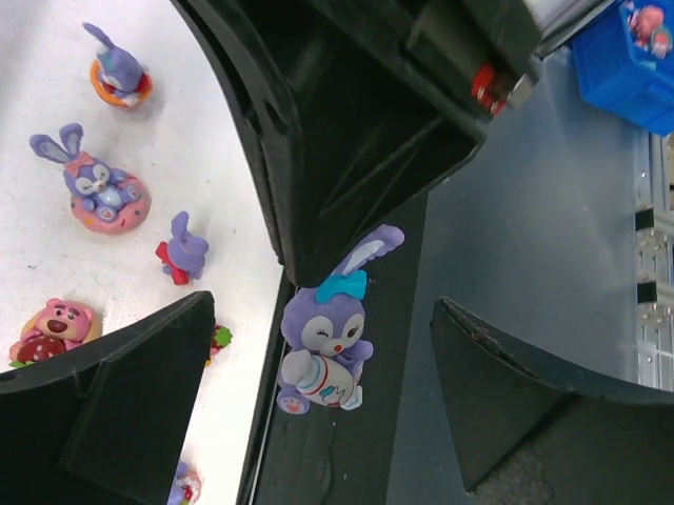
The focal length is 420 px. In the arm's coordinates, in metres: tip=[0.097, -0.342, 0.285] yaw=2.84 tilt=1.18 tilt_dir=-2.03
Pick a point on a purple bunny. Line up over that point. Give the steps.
Purple bunny: pixel (323, 316)
Going straight down, the gripper lands at: (306, 311)
Error right in the picture ≈ 0.008 m
Error up in the picture ≈ -0.002 m
Picture right, in the arm's axes = (cos(yaw), sin(yaw)) = (cos(2.84), sin(2.84)) = (-0.955, 0.297)
Picture up, in the arm's axes = (-sin(yaw), cos(yaw)) = (-0.297, -0.955)
Move = error right * picture right + error up * picture up = 0.008 * (-0.955, 0.297) + (-0.002) * (-0.297, -0.955) = (-0.007, 0.004) m
New position = tip + move = (0.097, -0.342) + (-0.007, 0.004) = (0.090, -0.338) m
Distance to move = sqrt((-0.007)^2 + 0.004^2) = 0.008 m
Lined up already (within 0.02 m)? 0.008 < 0.02, so yes
